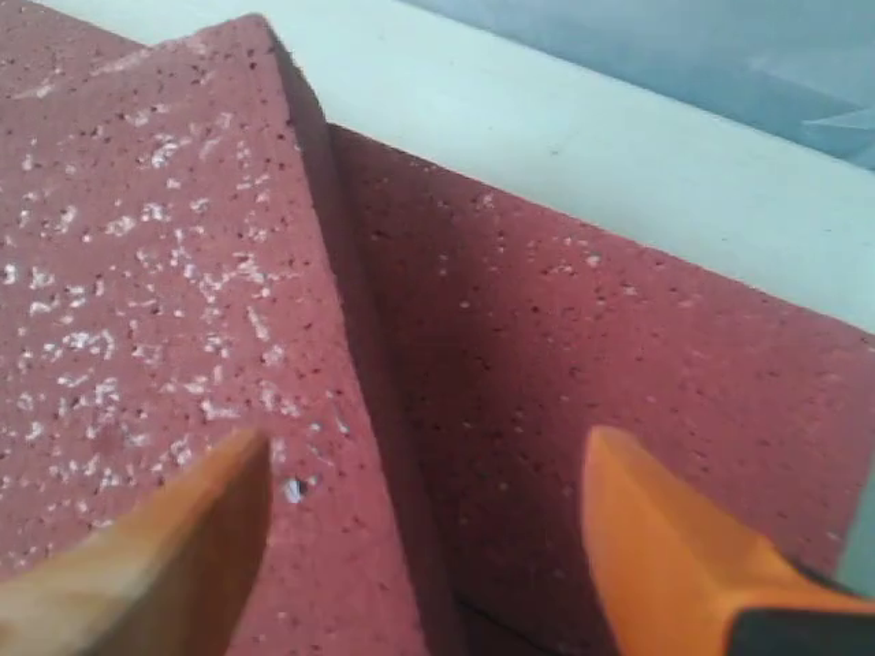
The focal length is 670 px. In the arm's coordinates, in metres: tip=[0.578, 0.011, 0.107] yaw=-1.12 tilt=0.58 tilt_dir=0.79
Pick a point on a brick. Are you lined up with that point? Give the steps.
Brick: at (539, 327)
Going straight down, the gripper lands at: (486, 457)
Gap right in the picture ~ 0.016 m
Gap up in the picture ~ 0.040 m
Picture right, in the arm's axes = (cos(yaw), sin(yaw)) = (cos(-1.12), sin(-1.12)) = (0.436, -0.900)
Picture up, in the arm's axes = (-sin(yaw), cos(yaw)) = (0.900, 0.436)
Move = gap right * picture right + gap up * picture up = 0.016 * (0.436, -0.900) + 0.040 * (0.900, 0.436) = (0.043, 0.003) m
Target = tip + move = (0.578, 0.011) + (0.043, 0.003) = (0.621, 0.014) m
Distance to move = sqrt(0.043**2 + 0.003**2) = 0.043 m
Lined up (within 0.02 m)? 0.043 >= 0.02, so no
